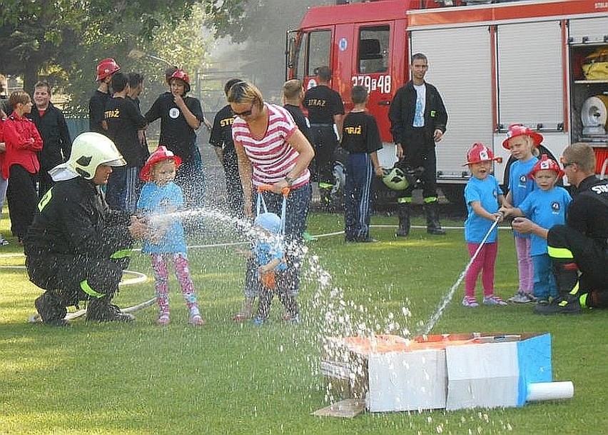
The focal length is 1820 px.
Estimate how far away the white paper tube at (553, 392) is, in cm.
932.7
